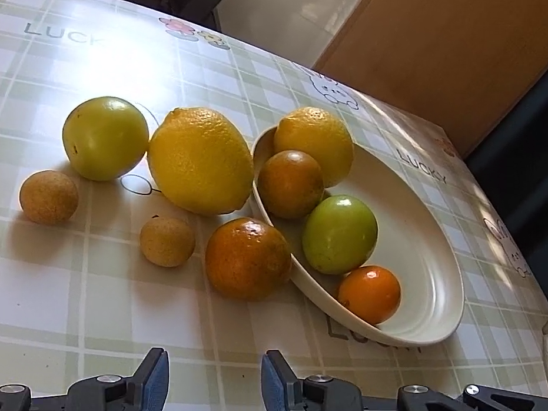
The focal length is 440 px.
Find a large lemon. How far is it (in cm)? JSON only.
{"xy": [201, 168], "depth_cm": 22.3}
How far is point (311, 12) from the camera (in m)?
1.242
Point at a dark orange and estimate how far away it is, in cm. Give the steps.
Location: (248, 258)
Edges: (205, 257), (291, 261)
Apparent span = sqrt((291 - 205)^2 + (261 - 257)^2) = 86 px
Physical span: about 4.3 cm
Distance = focal length * physical span / apparent span = 440 * 4.3 / 86 = 22.0 cm
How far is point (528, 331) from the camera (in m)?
0.381
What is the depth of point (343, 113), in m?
0.465
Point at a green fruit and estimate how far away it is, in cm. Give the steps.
Location: (105, 138)
Edges: (66, 154), (147, 121)
Apparent span = sqrt((147 - 66)^2 + (154 - 121)^2) = 87 px
Physical span: about 4.6 cm
Distance = focal length * physical span / apparent span = 440 * 4.6 / 87 = 23.3 cm
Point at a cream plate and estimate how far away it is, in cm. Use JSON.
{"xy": [427, 258], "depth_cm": 33.5}
